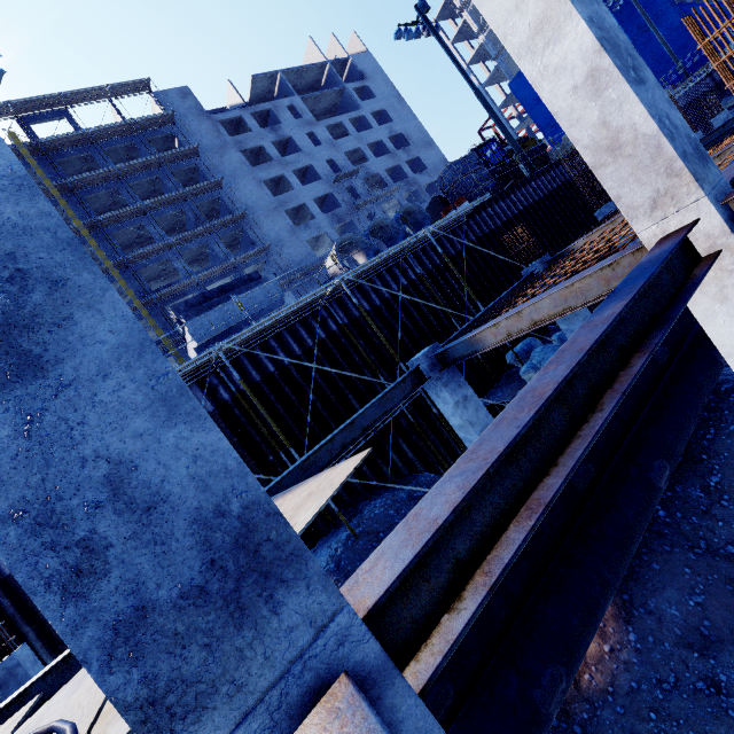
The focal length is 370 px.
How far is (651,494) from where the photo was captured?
4949 mm

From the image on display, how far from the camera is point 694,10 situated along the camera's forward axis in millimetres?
5941

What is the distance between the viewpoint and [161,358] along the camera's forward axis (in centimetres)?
122

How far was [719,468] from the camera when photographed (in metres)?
5.98

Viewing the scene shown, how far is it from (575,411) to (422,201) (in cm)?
5329

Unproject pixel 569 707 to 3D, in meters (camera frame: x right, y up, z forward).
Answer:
(2.67, -4.48, 4.84)

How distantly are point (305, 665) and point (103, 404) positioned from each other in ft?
3.36

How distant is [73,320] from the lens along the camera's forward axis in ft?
3.77

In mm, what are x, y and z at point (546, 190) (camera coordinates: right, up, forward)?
(9223, 9047, 18859)

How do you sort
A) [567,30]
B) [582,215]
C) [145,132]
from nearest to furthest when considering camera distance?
[567,30], [582,215], [145,132]

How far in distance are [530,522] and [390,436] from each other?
397 inches

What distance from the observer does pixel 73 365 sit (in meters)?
1.12

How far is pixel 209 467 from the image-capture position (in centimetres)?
119

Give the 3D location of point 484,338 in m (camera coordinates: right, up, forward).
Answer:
(2.10, 0.50, 6.55)

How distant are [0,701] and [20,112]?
44080 mm

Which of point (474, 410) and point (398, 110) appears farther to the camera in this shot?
point (398, 110)

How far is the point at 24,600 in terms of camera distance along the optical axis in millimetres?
13367

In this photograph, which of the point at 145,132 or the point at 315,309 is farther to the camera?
the point at 145,132

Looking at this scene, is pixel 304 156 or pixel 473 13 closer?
pixel 304 156

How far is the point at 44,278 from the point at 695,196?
475cm

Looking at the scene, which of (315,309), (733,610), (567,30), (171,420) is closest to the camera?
(171,420)

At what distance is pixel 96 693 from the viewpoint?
7.43 feet

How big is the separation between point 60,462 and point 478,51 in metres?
71.3
